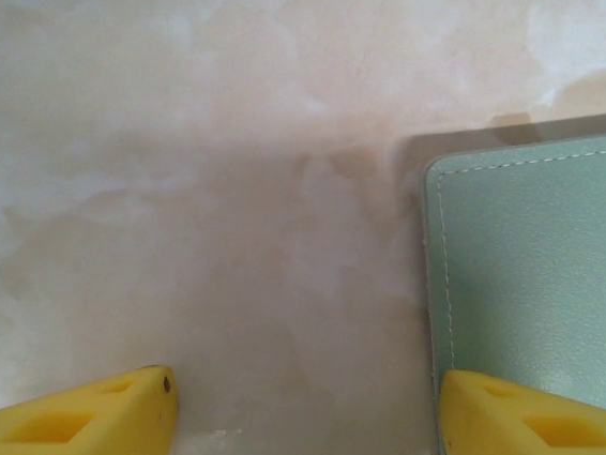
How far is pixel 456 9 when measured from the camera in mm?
89

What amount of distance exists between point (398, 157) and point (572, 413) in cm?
5.7

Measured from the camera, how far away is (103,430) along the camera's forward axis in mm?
63

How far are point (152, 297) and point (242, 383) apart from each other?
28mm

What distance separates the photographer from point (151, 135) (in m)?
0.089

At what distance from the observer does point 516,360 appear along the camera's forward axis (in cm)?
9.5

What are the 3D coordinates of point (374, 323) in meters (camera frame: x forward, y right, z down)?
(0.095, 0.016, 0.022)

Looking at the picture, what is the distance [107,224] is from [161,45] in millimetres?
39

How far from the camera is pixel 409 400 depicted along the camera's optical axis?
9.7cm

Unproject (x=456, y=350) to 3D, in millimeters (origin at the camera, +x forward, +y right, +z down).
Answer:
(94, 35, 28)

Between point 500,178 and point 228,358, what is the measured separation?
0.238 ft

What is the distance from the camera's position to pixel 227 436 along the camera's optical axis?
96 mm

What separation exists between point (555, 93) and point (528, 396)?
0.211ft

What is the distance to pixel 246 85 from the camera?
8.9 cm

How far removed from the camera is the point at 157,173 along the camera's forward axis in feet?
0.295

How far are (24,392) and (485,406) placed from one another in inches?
3.80

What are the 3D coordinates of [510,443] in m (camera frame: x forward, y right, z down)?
(0.063, 0.032, 0.033)

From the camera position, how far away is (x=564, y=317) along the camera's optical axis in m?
0.095
